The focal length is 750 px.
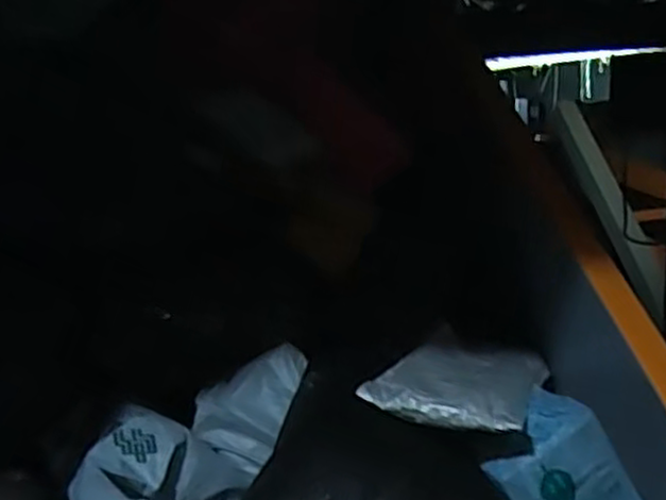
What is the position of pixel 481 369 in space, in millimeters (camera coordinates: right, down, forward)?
(146, 118, 735)

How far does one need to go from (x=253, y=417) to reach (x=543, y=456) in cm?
25.7

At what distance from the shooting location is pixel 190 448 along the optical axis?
667 millimetres

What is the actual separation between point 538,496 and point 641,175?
158.3cm

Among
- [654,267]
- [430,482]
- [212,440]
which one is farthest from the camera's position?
[654,267]

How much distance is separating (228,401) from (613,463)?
1.128ft

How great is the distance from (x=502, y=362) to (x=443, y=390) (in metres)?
0.139

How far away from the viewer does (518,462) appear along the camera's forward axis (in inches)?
24.35

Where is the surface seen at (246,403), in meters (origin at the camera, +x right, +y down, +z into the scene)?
(-0.080, 0.143, 0.699)

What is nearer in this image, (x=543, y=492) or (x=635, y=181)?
(x=543, y=492)

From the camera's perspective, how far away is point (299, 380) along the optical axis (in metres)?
0.698

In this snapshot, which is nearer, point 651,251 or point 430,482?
point 430,482

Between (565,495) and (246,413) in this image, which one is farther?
(246,413)

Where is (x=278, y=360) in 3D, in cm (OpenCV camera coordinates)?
(-5.2, 10.5, 71.4)

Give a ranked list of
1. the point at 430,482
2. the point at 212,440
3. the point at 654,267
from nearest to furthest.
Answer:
1. the point at 430,482
2. the point at 212,440
3. the point at 654,267

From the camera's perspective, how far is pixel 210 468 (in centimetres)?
67.6

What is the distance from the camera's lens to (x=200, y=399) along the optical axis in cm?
71.6

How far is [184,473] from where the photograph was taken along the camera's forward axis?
65.6 cm

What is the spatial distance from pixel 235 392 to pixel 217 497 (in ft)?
0.317

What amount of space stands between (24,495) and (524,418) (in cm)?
57.3

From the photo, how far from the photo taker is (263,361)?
28.23 inches

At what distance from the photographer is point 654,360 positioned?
0.647m

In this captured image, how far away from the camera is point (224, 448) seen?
688 millimetres
